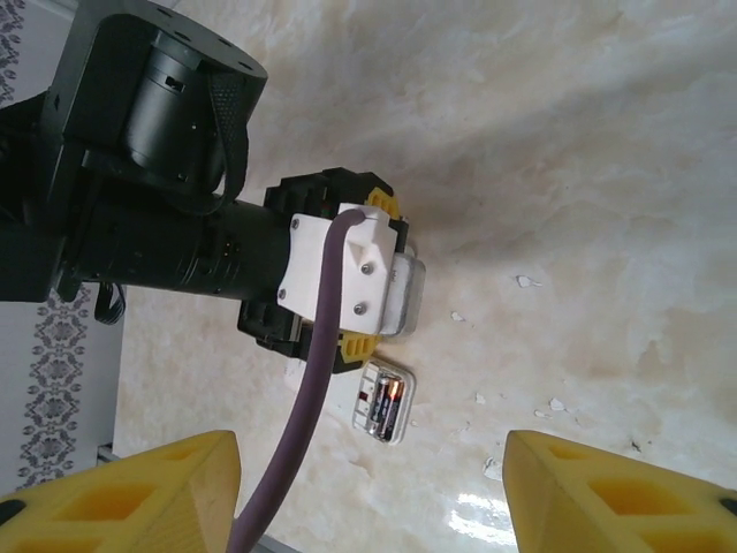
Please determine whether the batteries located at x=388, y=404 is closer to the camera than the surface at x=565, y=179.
nope
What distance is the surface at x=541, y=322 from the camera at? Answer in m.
The distance from the camera to the surface at x=541, y=322 is 0.262 m.
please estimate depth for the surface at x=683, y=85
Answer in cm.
Seen from the camera, the surface at x=683, y=85 lies at a depth of 22.5 cm.
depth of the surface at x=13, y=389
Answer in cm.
The distance between the lens and the surface at x=13, y=389 is 66.0 cm.
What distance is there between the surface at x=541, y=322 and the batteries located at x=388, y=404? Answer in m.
Measured in 3D, the distance from the surface at x=541, y=322 to the batteries located at x=388, y=404 is 0.121 m.
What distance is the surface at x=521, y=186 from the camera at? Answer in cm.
The surface at x=521, y=186 appears at a camera distance of 28.0 cm.
